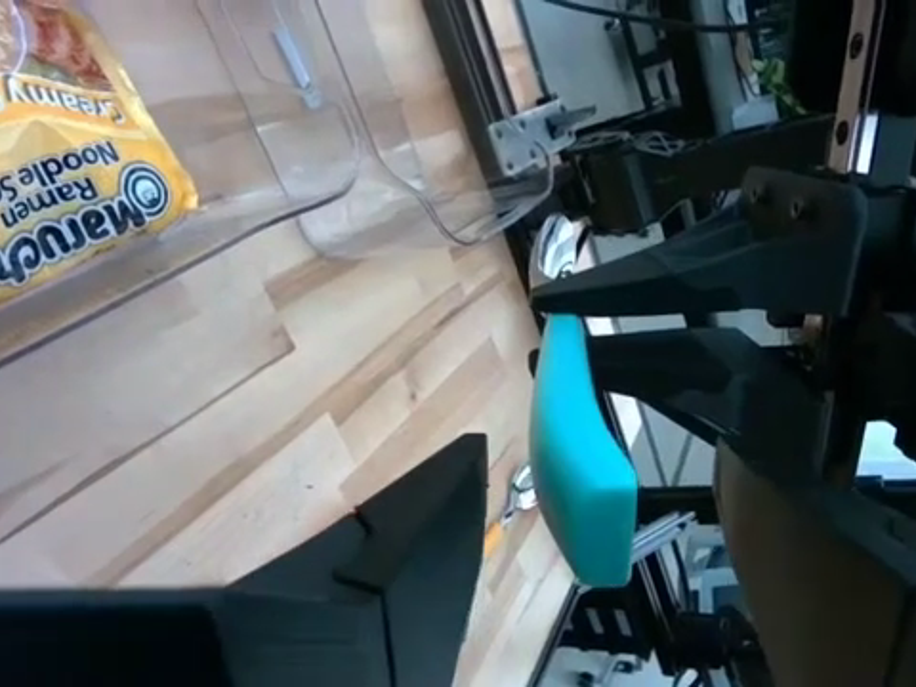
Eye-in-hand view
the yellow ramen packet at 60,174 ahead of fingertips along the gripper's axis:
139 millimeters.
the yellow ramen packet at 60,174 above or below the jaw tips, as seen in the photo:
Above.
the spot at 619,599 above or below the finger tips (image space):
Below.
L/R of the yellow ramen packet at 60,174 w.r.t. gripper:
Left.
